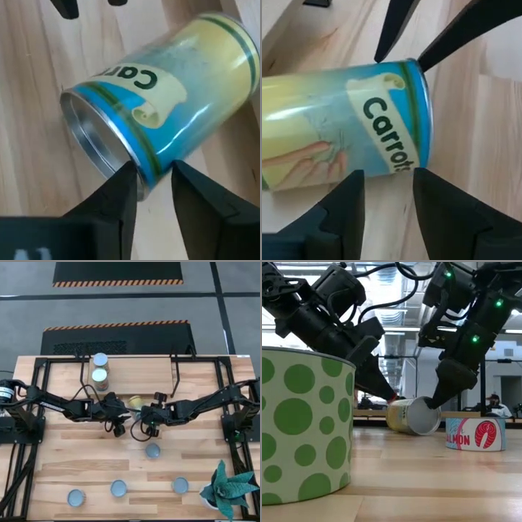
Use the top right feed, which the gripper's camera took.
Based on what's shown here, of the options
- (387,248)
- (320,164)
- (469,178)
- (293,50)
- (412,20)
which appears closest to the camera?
(320,164)

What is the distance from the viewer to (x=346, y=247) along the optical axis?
62 mm

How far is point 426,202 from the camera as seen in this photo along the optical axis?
8.9 centimetres

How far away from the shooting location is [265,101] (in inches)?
4.83

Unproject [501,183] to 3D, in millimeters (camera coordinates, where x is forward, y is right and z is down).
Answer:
(185, 71, 35)

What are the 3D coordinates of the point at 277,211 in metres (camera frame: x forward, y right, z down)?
(0.161, -0.072, 0.052)

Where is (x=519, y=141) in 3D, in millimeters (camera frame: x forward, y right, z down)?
(204, 91, 8)

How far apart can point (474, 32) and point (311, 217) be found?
0.113m

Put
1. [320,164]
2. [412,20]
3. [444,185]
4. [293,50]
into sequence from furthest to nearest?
1. [412,20]
2. [293,50]
3. [320,164]
4. [444,185]

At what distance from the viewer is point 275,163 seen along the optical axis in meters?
0.124

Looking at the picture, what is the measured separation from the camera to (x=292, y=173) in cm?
13.0

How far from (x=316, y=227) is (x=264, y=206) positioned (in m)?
0.125

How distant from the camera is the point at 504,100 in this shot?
0.735 ft

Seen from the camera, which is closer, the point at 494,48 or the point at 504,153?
the point at 504,153

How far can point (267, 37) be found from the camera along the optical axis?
0.183 meters

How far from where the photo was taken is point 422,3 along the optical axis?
0.952ft

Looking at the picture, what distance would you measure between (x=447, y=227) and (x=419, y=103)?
70mm

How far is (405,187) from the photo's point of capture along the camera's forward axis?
177 millimetres

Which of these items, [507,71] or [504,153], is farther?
[507,71]

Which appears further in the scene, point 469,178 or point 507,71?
point 507,71

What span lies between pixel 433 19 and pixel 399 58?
0.225 feet

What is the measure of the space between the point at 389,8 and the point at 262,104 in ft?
0.262
